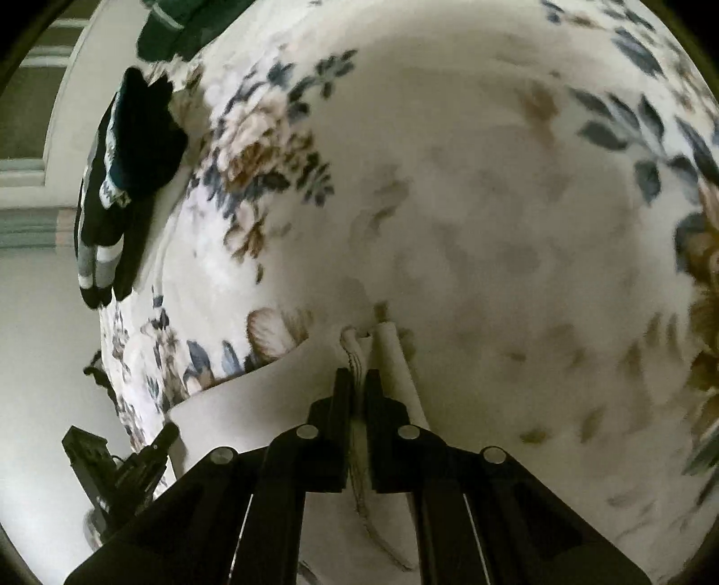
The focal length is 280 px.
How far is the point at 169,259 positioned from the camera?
0.275 metres

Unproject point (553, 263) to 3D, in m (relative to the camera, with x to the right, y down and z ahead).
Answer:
(0.080, -0.018, 0.091)

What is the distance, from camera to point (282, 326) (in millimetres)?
176

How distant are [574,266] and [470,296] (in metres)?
0.049

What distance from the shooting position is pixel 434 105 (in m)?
0.111

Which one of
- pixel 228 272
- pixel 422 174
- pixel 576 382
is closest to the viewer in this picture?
pixel 576 382

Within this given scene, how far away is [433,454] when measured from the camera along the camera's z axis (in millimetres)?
67

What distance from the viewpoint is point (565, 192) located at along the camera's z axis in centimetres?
8.4

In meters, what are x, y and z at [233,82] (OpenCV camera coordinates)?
(-0.132, -0.245, 0.207)

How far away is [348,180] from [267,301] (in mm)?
95

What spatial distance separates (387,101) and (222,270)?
0.580ft

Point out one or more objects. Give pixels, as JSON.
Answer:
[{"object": "pale wall", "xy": [41, 360]}]

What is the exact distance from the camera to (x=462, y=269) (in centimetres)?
11.4

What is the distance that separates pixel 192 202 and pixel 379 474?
297 mm

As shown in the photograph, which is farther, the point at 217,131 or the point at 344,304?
the point at 217,131

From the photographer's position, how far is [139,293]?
346 mm

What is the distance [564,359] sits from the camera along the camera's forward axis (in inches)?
3.49

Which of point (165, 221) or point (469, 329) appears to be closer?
point (469, 329)
